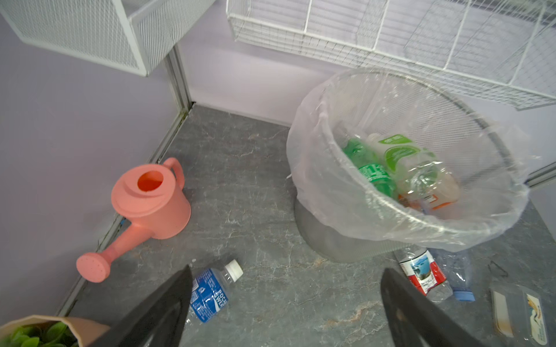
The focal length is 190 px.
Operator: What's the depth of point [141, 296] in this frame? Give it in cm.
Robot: 34.7
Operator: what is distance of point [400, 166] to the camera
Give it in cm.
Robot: 27.7
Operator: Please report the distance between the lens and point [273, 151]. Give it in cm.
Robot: 56.1
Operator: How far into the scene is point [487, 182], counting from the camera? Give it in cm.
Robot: 26.0
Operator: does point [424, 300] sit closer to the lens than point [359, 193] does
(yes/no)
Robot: yes
